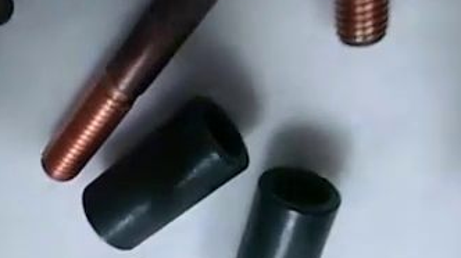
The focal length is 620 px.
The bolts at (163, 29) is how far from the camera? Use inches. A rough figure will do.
about 5 inches
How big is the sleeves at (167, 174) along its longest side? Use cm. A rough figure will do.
about 4 centimeters
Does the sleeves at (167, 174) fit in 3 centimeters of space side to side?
yes
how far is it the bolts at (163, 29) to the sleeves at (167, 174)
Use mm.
about 28 millimeters
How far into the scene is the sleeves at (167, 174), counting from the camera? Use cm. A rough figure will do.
about 13 centimeters
